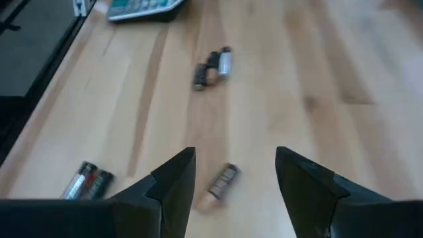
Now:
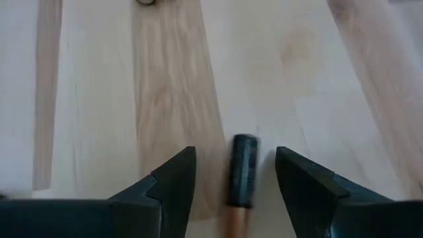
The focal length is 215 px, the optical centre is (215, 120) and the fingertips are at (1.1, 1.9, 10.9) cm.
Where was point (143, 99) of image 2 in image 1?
[188, 140]
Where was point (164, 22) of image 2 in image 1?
[206, 100]
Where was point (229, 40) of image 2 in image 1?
[241, 115]
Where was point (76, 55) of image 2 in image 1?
[157, 112]
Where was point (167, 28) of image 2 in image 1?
[207, 104]
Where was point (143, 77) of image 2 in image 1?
[190, 128]
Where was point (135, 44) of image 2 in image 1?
[188, 110]
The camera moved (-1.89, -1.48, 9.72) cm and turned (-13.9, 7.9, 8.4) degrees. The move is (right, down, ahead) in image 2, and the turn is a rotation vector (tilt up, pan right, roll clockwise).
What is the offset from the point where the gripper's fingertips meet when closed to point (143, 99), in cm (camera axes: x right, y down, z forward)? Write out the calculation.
In image 1: (188, 140)
Lens distortion: small
With the camera's turn undone = (188, 140) rotated by (13.9, -7.9, -8.4) degrees = (156, 94)
Shift in x = 156 - 143 = 13 px
Pixels from centre = 156 - 215 = -59 px
Depth = (focal length × move right - pixels from centre × move ahead) / shift = (215 × (-1.89) - (-59) × 9.72) / 13 = (-406.35 - (-573.48)) / 13 = 167.13 / 13 = 12.9 cm
Right of the camera = (x - centre x) × depth / focal length = (143 - 215) × 12.9 / 215 = -4.3 cm
Down from the camera = (y - centre y) × depth / focal length = (99 - 120) × 12.9 / 215 = -1.3 cm
From the fingertips = (right, down, depth) - fingertips = (-4.3, -1.3, 12.9) - (1.1, 1.9, 10.9) = (-5.4, -3.2, 2.0) cm
Between the fingers? no
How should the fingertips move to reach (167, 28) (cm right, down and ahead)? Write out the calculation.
In image 1: (207, 104)
Lens distortion: small
With the camera's turn undone = (207, 104) rotated by (13.9, -7.9, -8.4) degrees = (169, 53)
Shift in y = 53 - 28 = 25 px
Pixels from centre = 53 - 120 = -67 px
Depth = (focal length × move down - pixels from centre × move ahead) / shift = (215 × (-1.48) - (-67) × 9.72) / 25 = (-318.2 - (-651.24)) / 25 = 333.04 / 25 = 13.3 cm
Right of the camera = (x - centre x) × depth / focal length = (167 - 215) × 13.3 / 215 = -3.0 cm
Down from the camera = (y - centre y) × depth / focal length = (28 - 120) × 13.3 / 215 = -5.7 cm
From the fingertips = (right, down, depth) - fingertips = (-3.0, -5.7, 13.3) - (1.1, 1.9, 10.9) = (-4.1, -7.6, 2.4) cm
Between the fingers? no
